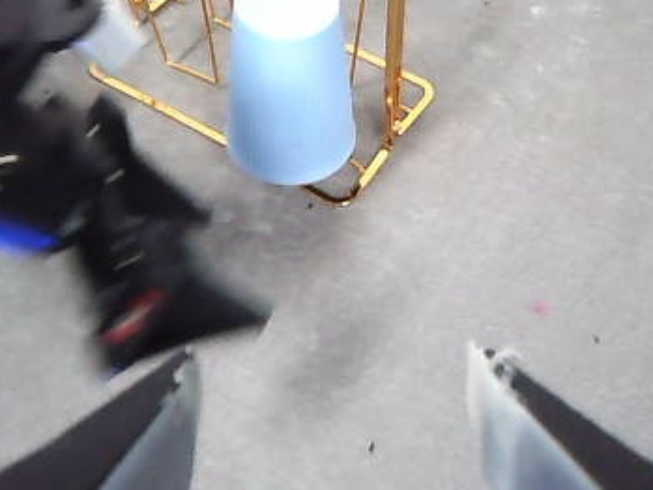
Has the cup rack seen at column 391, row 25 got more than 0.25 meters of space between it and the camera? Yes.
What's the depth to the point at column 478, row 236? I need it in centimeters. Around 53.3 centimeters.
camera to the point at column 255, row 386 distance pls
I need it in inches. Around 18.9 inches.
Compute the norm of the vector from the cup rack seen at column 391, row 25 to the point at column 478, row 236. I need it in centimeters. Around 14.8 centimeters.
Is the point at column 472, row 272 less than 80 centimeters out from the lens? Yes.
